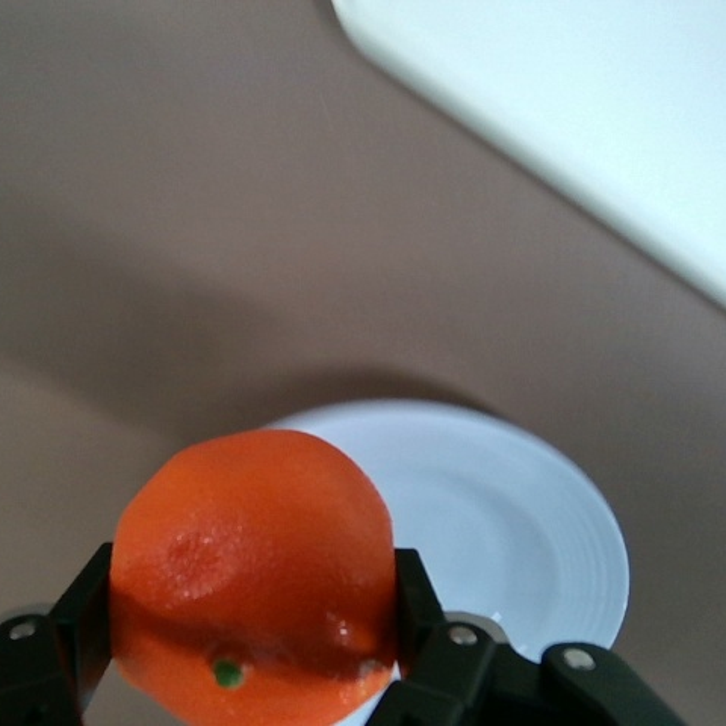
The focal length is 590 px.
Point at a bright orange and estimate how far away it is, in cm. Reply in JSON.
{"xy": [254, 572], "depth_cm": 12.0}
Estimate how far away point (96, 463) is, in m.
0.28
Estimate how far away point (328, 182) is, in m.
0.23
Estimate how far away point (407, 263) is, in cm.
23.7
